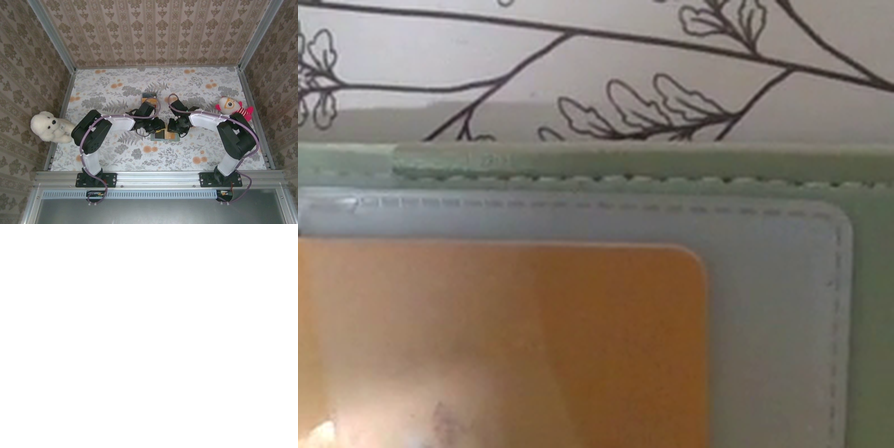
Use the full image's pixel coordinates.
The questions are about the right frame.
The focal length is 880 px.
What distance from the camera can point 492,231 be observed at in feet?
0.28

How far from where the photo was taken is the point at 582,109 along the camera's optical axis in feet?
0.28

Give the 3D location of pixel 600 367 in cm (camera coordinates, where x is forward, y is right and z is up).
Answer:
(8.5, 0.0, -1.4)

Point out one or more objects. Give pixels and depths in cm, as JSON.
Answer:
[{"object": "orange card", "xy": [510, 390], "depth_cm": 8.8}]

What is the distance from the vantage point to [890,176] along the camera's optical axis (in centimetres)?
7.7

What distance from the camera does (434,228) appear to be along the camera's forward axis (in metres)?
0.09

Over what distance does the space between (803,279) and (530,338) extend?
0.03 meters

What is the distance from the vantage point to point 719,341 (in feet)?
0.27

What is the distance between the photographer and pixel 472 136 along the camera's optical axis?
8.9 centimetres

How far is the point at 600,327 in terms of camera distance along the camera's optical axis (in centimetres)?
8.4

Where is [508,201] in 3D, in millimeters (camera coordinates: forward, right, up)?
(84, -8, 2)

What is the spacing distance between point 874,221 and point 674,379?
2.4 centimetres

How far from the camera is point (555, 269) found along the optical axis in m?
0.08
